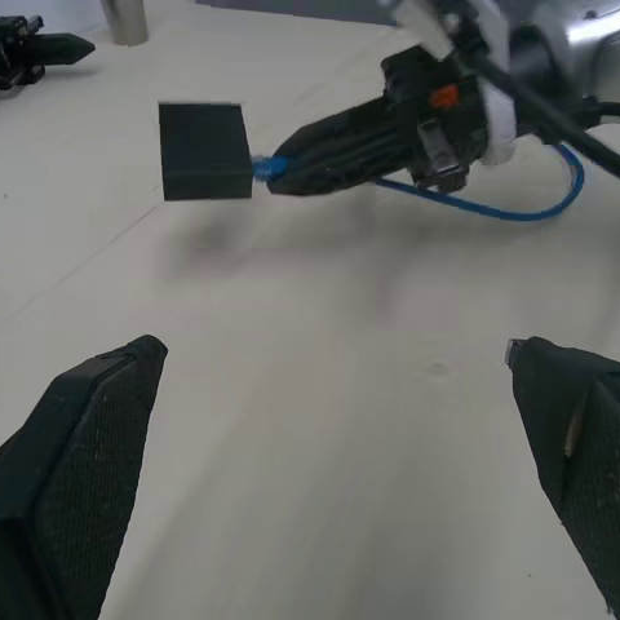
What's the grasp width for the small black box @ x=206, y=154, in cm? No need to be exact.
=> 4cm
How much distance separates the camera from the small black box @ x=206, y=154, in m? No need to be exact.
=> 0.25m
